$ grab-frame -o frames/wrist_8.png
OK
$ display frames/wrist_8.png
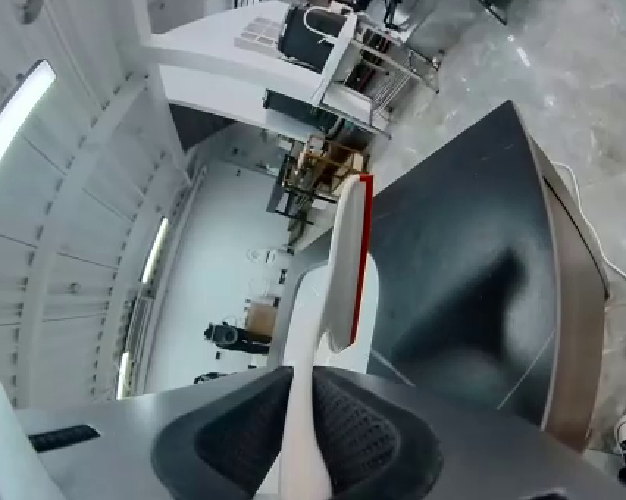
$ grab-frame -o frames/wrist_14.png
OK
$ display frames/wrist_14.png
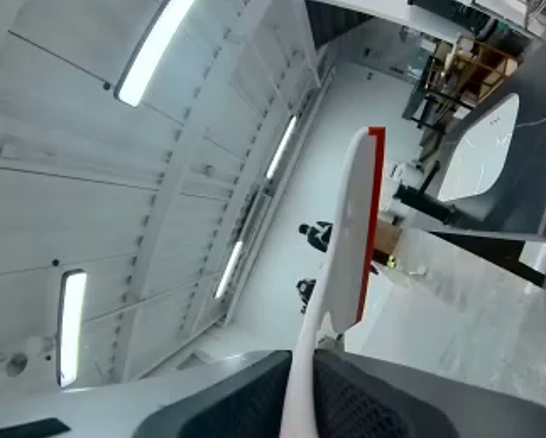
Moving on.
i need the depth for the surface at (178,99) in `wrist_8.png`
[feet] 8.1
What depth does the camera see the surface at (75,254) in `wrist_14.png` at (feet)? 6.5
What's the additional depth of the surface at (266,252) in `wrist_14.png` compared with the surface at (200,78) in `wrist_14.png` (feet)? 9.7
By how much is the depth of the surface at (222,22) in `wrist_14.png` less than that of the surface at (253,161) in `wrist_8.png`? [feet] 8.9
